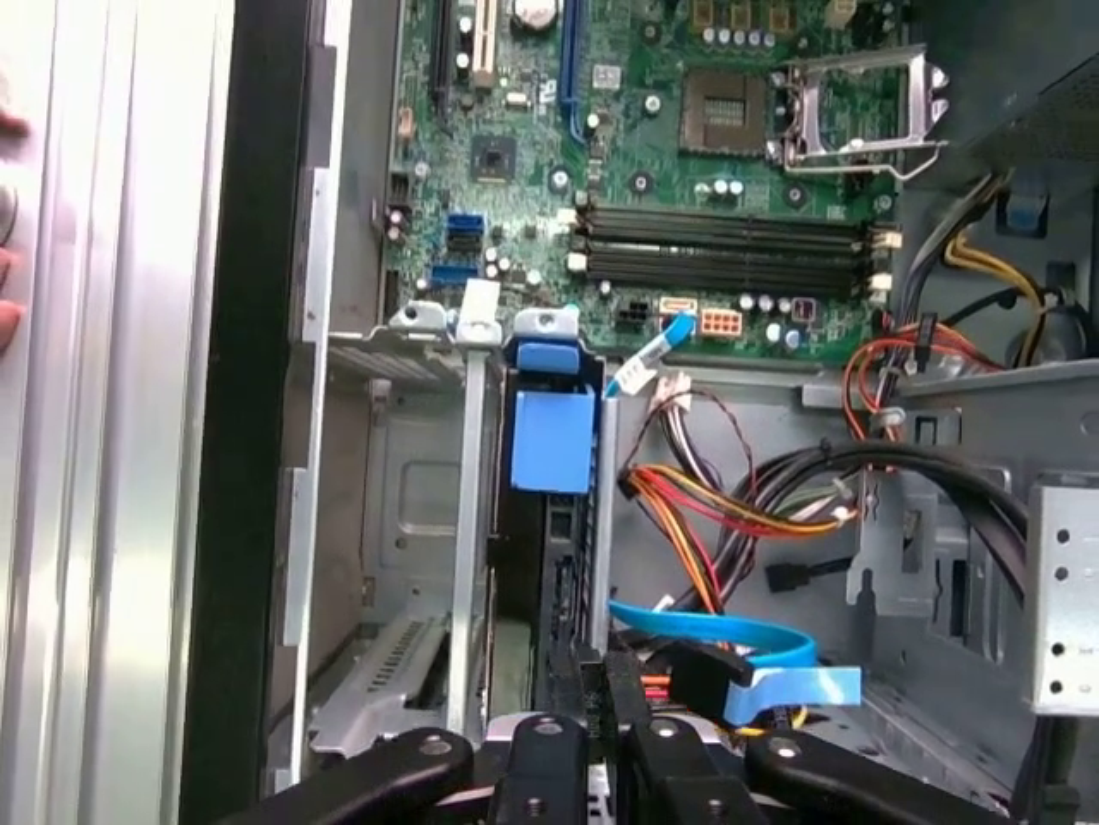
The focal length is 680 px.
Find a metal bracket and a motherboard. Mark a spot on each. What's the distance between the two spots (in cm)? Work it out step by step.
Metal bracket: at (802, 150), depth ≈ 32.4 cm
Motherboard: at (586, 158), depth ≈ 32.7 cm
Gap in the image plane ≈ 10.4 cm
Depth gap = 32.7 - 32.4 = 0.3 cm
Straight-line distance = sqrt(gap in the image plane^2 + depth gap^2) = sqrt(10.4^2 + 0.3^2) = 10.4 cm
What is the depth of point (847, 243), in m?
0.32
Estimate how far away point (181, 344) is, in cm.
33.9
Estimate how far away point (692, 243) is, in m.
0.32
